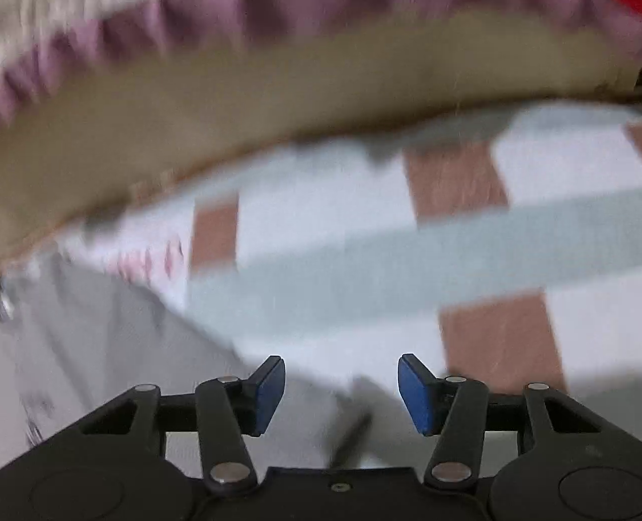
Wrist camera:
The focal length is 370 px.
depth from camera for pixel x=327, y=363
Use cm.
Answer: 21.7 centimeters.
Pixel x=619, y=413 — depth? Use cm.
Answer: 14.5 centimeters.
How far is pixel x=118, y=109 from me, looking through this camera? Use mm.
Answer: 265 millimeters.
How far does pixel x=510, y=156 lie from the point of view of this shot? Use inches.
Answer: 9.5 inches.
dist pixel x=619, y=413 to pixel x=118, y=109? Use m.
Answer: 0.416 meters.
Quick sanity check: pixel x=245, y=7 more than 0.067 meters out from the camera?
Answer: Yep.
